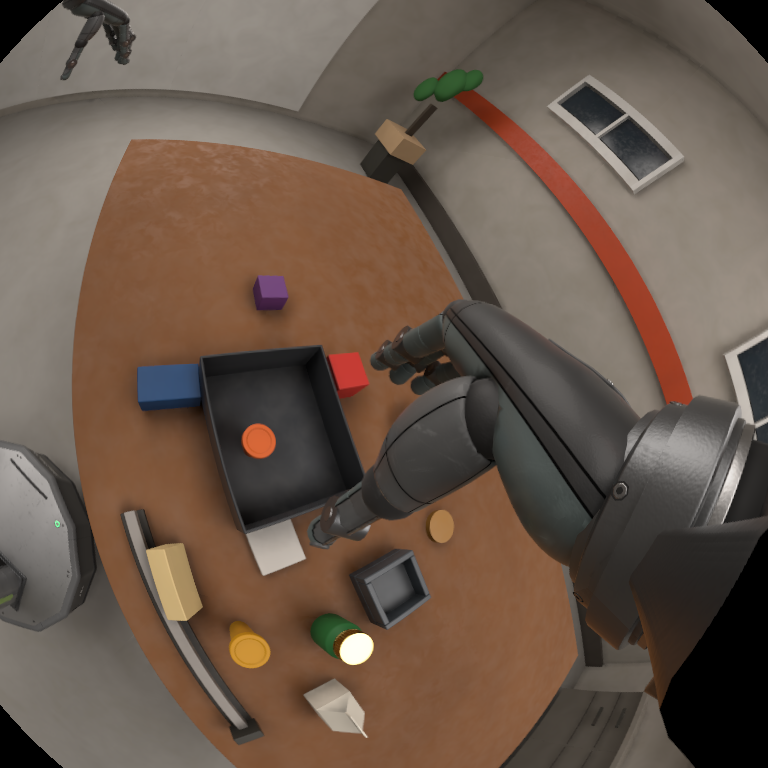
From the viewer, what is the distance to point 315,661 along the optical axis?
0.31m

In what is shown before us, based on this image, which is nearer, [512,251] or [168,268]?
[168,268]

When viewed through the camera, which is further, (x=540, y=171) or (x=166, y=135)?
(x=540, y=171)

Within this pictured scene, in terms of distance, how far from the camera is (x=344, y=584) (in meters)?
0.39

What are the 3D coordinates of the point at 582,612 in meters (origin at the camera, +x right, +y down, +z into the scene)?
(2.023, 2.329, 1.966)

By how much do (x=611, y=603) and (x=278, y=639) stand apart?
0.46 meters

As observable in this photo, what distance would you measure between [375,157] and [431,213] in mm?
857

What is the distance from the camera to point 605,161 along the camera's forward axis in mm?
1469

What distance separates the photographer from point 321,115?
2506 millimetres

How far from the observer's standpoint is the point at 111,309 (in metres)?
0.33

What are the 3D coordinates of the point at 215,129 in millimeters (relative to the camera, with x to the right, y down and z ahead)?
(-1454, -2195, 1646)

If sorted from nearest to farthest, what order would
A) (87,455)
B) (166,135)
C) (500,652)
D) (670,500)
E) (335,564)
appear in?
1. (670,500)
2. (87,455)
3. (335,564)
4. (500,652)
5. (166,135)

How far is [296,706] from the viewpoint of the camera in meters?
0.25

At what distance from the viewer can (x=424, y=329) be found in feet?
0.53

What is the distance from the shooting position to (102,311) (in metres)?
0.32

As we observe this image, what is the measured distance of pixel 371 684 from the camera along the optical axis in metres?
0.33

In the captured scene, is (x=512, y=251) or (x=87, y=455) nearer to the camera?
(x=87, y=455)

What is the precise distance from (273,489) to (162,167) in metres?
0.77

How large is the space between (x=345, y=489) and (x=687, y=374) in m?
2.44

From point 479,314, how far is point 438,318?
0.04 m

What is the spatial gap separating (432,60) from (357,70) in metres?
0.91

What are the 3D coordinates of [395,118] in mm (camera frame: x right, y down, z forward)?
(148, -3422, 2825)

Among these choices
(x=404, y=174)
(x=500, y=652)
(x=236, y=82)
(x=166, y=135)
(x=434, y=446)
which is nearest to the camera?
(x=434, y=446)
